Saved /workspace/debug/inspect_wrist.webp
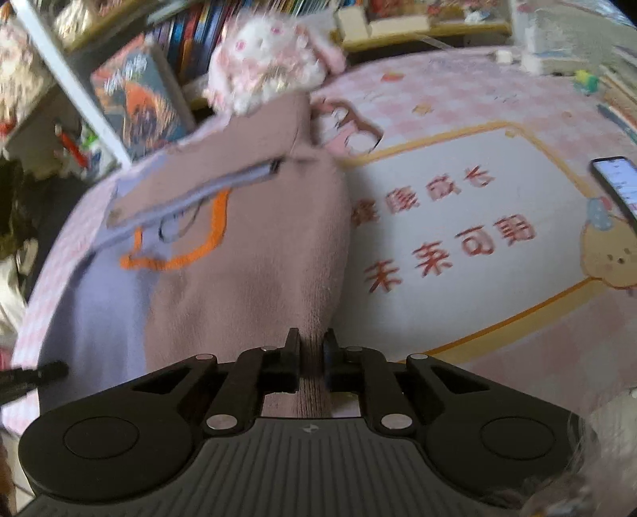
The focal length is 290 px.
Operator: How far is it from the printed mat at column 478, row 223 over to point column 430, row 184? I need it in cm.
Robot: 5.6 centimeters
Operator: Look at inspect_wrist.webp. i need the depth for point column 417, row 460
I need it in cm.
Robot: 4.3 centimeters
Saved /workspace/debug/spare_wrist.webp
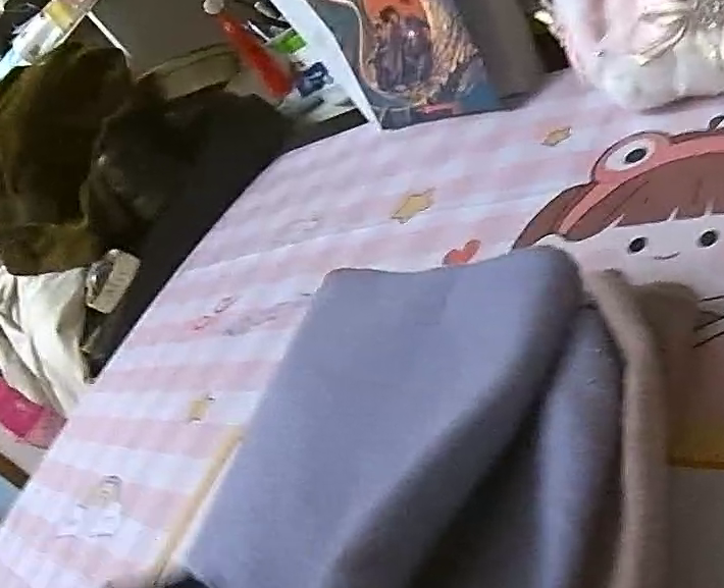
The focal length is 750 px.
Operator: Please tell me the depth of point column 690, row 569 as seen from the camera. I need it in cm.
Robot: 20.5 centimeters
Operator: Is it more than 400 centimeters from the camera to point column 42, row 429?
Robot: No
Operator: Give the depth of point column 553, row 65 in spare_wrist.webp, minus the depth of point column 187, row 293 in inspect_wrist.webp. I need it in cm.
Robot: 35.4 centimeters
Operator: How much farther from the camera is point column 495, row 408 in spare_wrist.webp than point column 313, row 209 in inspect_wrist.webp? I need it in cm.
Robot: 3.3 centimeters
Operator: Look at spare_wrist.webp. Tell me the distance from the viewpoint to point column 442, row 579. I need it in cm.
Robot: 21.5 centimeters
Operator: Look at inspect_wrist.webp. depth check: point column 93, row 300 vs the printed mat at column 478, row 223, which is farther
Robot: Point column 93, row 300
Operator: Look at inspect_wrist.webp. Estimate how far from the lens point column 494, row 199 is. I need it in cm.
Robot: 19.7 centimeters
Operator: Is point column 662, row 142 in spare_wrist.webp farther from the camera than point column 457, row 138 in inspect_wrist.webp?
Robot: Yes
